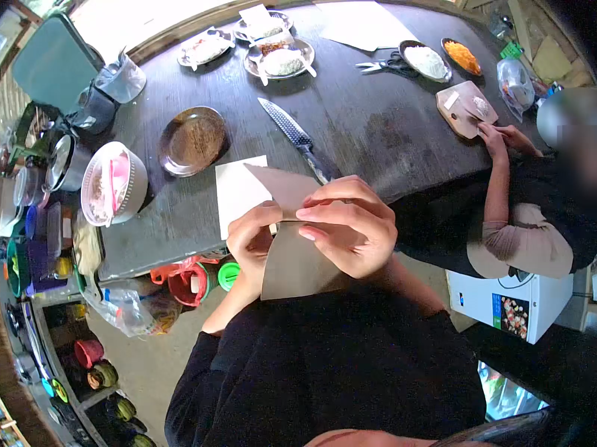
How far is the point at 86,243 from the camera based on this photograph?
474 millimetres

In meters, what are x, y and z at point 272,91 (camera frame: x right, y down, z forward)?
(-0.059, -0.339, 0.514)

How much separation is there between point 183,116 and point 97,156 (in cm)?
26.4

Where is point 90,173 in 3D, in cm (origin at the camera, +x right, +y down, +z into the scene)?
(-54.5, -14.4, 40.7)

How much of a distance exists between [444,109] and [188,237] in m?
0.755

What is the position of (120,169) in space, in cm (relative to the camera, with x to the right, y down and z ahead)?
(-44.2, -14.4, 43.5)

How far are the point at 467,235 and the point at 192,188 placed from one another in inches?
33.74

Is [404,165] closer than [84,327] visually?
Yes

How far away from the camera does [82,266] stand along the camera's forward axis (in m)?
0.463

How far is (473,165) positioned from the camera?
486 mm

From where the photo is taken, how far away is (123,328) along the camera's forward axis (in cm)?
81.7

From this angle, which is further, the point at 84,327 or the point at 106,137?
the point at 84,327

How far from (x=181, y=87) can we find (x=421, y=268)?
1621 millimetres

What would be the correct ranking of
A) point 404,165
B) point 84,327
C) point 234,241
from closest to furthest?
point 234,241
point 404,165
point 84,327

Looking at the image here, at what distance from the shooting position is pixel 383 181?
1.570 ft

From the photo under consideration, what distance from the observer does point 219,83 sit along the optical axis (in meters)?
0.527

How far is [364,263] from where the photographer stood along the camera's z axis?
0.212 m

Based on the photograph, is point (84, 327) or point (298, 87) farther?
point (84, 327)

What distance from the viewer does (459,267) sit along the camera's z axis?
696 mm

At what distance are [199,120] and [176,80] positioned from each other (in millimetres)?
229

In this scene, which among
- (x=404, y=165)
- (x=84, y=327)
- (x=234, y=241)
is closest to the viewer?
(x=234, y=241)

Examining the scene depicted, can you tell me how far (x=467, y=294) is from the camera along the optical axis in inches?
43.43

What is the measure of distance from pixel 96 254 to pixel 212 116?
0.517 metres
